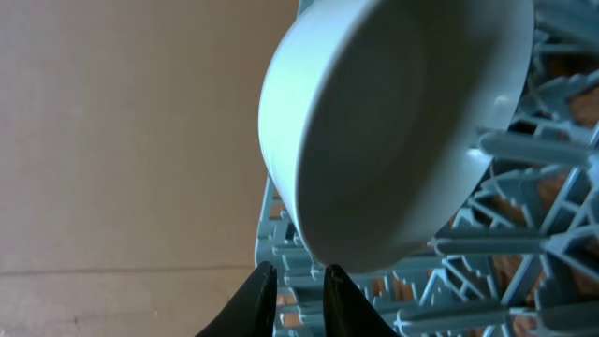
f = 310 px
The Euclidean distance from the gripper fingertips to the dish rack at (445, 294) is 0.179 m.
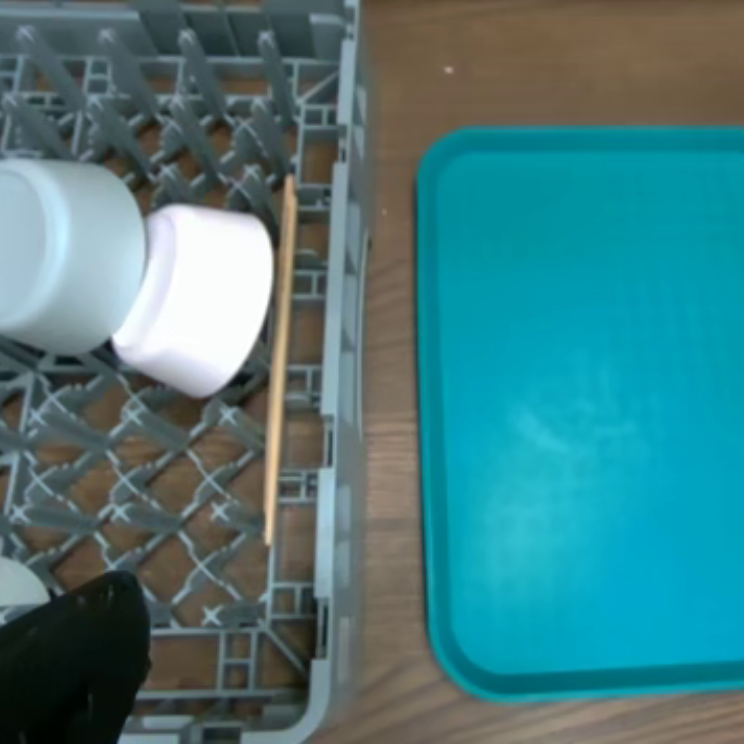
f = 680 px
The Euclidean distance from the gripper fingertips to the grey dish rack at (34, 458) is 0.441 m.
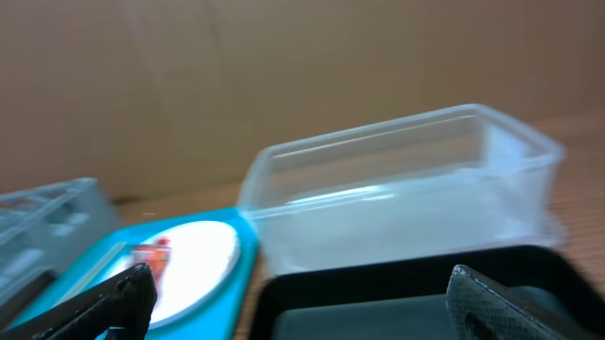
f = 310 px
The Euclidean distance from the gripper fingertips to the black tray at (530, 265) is 0.267 m.
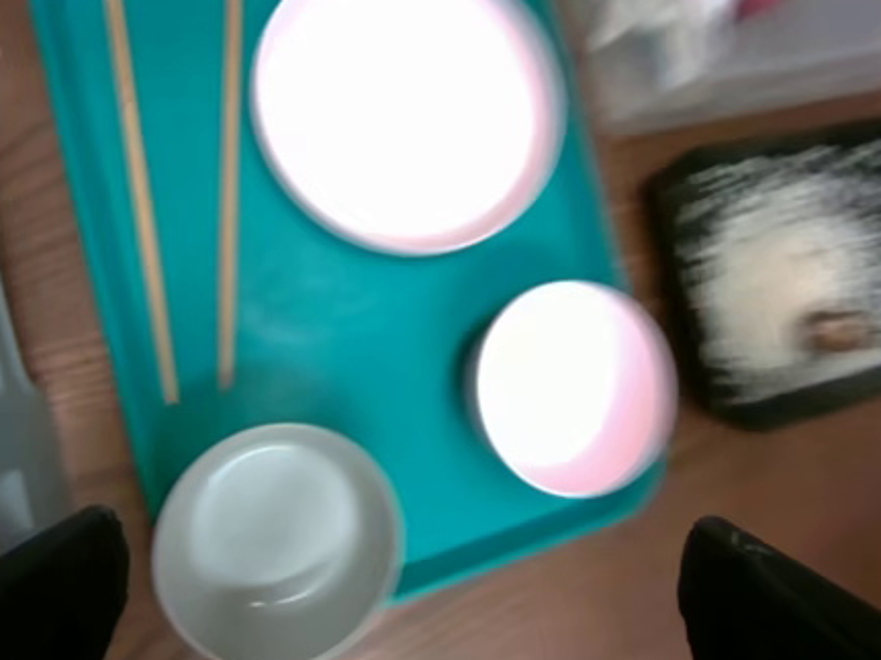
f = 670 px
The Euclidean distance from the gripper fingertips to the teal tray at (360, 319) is 0.301 m.
